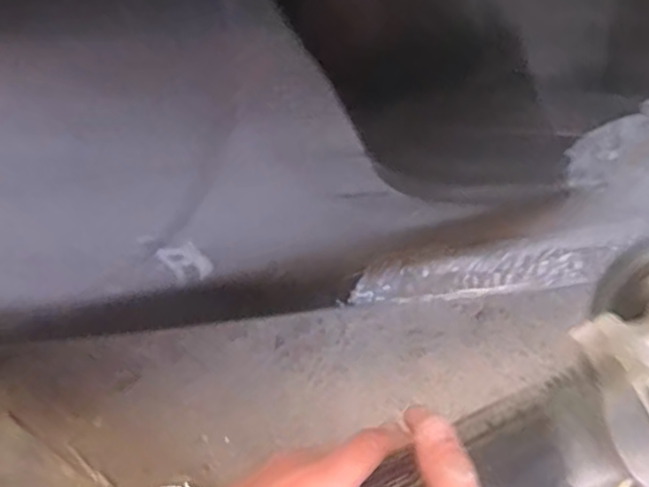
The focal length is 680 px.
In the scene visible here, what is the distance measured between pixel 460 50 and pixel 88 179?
18.5 centimetres

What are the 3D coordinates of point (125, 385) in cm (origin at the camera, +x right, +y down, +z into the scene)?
(-24.7, 18.0, 89.3)

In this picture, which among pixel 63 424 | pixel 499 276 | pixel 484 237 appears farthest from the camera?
pixel 63 424

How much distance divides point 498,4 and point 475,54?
2.6 cm

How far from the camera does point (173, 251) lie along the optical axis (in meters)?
0.440

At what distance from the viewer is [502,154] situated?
35.4 centimetres

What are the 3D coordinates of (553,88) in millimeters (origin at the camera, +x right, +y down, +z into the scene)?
(104, -70, 297)

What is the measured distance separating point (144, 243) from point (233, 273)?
0.299 feet

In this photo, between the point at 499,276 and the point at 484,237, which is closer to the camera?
the point at 484,237

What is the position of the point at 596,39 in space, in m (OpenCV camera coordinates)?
(0.113, -0.085, 0.271)

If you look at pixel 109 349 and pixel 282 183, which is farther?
pixel 109 349

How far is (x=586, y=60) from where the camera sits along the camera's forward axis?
281mm

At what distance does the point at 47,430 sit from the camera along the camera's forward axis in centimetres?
87.4

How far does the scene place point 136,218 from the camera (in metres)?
0.379

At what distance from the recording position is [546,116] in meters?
0.321

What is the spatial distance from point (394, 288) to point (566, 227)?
0.494 ft

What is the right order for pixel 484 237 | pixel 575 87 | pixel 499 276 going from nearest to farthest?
pixel 575 87
pixel 484 237
pixel 499 276

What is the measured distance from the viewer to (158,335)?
2.958ft

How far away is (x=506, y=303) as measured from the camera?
91.1 centimetres

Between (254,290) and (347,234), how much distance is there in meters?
0.131

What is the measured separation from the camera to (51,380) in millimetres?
887

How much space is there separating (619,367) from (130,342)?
2.360 ft

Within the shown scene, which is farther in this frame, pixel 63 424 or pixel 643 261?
pixel 63 424
